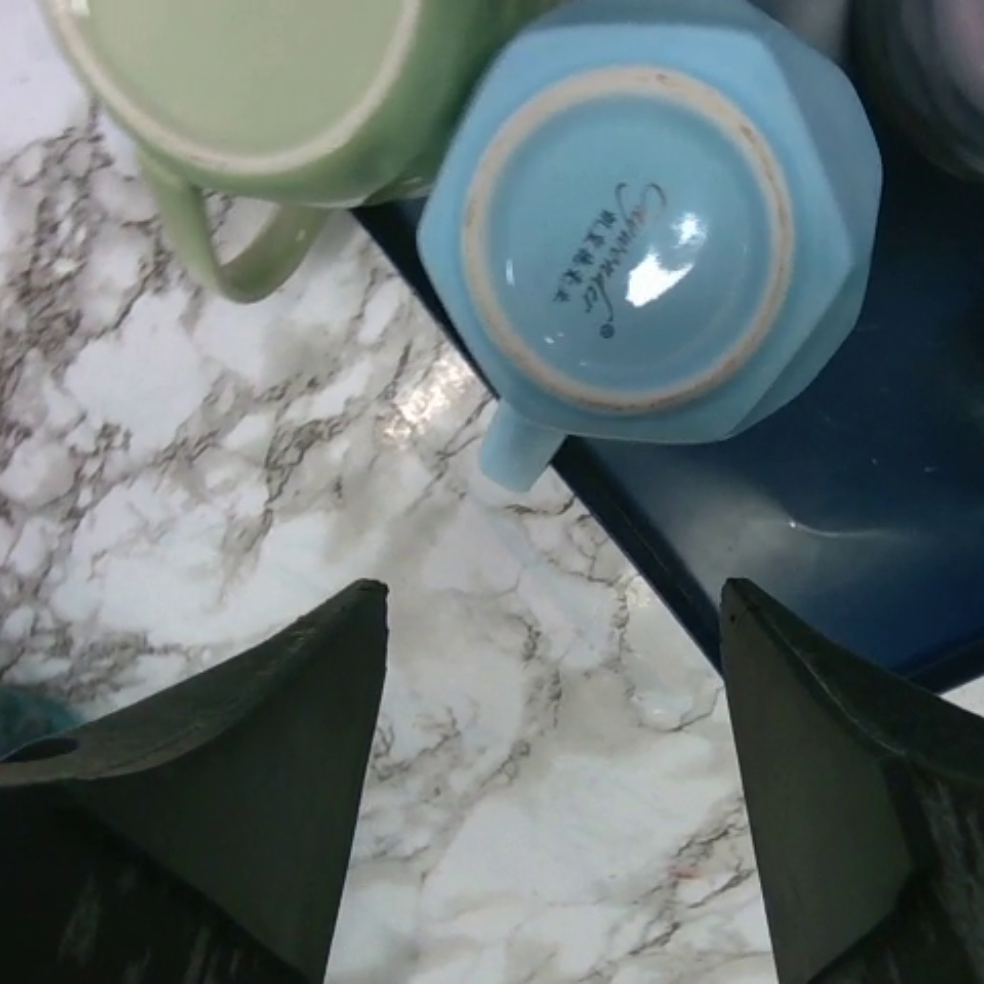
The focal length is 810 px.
A list of the two items meant to run from left to right was accidentally written right to left. Which item heads that mistaken list, the light blue faceted mug at pixel column 650, row 216 or the pale green mug at pixel column 314, row 107?
Answer:
The light blue faceted mug.
Which word wrongly describes where the light blue faceted mug at pixel column 650, row 216 is relative to the pale green mug at pixel column 314, row 107, left or right?
Answer:
Left.
